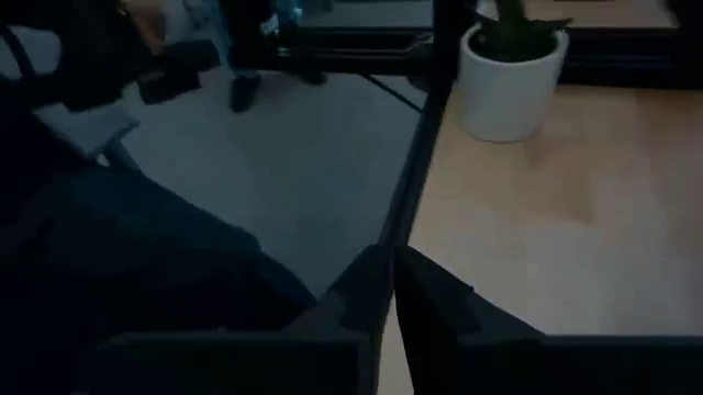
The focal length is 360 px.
In three-dimensional space, how far apart are the spot at (576,248) and the spot at (435,252)? Answer in a sentence.
Answer:
The straight-line distance between the spot at (576,248) and the spot at (435,252) is 85 millimeters.
Estimate the extra distance from the camera to the spot at (600,35) compared with the spot at (435,252). Answer in a sentence.
Answer:
Subtracting the depth of the spot at (435,252) from that of the spot at (600,35) gives 95 millimeters.
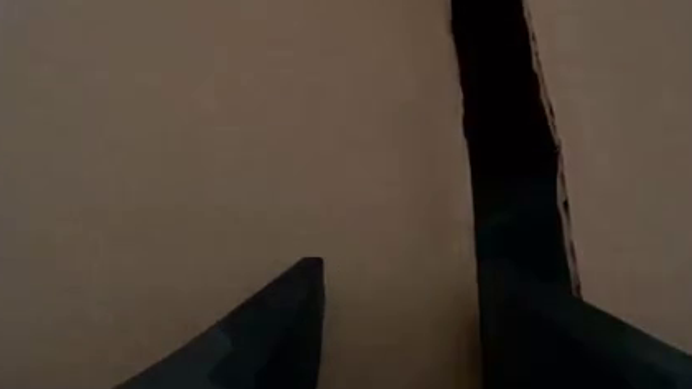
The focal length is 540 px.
In three-dimensional space, how far apart are the spot at (135,152) and the spot at (96,103)? Answer in a sentence.
Answer:
The straight-line distance between the spot at (135,152) and the spot at (96,103) is 18 millimeters.
Estimate the extra distance from the camera to the spot at (264,269) compared with the spot at (559,302). Answer in a sentence.
Answer:
Subtracting the depth of the spot at (559,302) from that of the spot at (264,269) gives 28 millimeters.
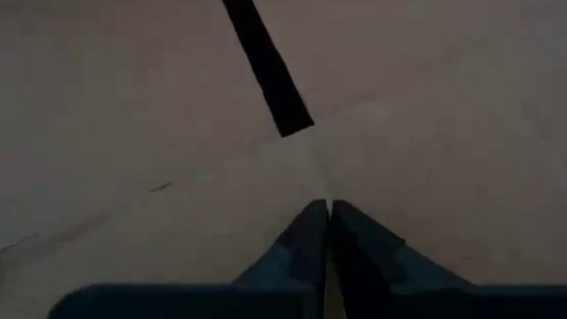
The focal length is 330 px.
In three-dimensional space, how far apart are the spot at (382,62) and the spot at (229,247)? Answer in a sentence.
Answer:
The straight-line distance between the spot at (382,62) and the spot at (229,247) is 91 millimeters.
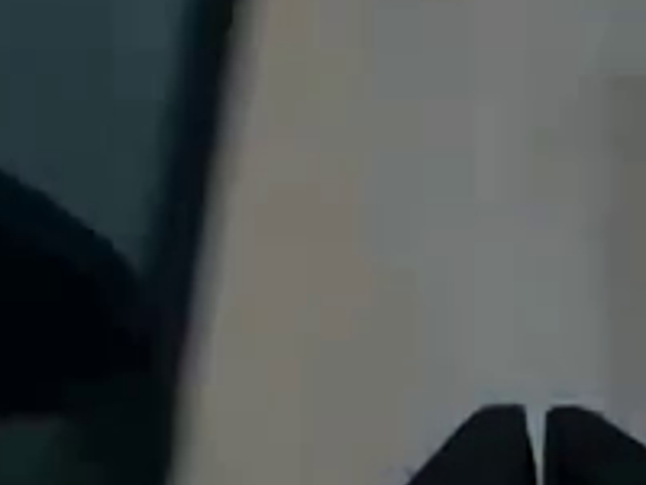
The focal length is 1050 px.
In three-dimensional space, how far apart are the spot at (444,292) and the spot at (192,331)? Answer in a sentence.
Answer:
The straight-line distance between the spot at (444,292) and the spot at (192,331) is 80 millimeters.
